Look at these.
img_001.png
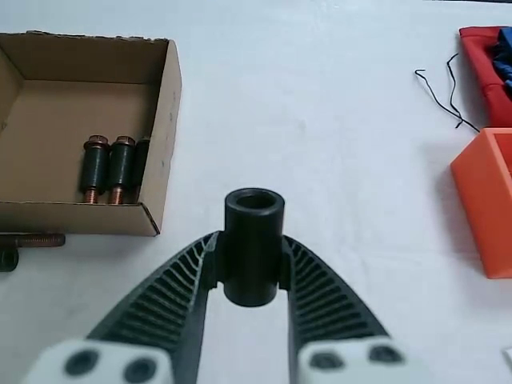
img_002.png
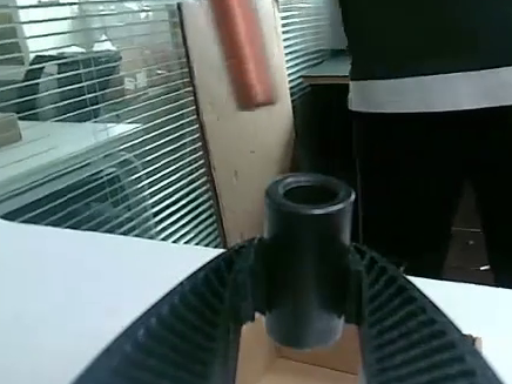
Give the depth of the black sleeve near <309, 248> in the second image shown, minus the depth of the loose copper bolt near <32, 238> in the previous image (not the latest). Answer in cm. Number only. -13.3
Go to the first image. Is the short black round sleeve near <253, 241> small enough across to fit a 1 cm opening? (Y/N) N.
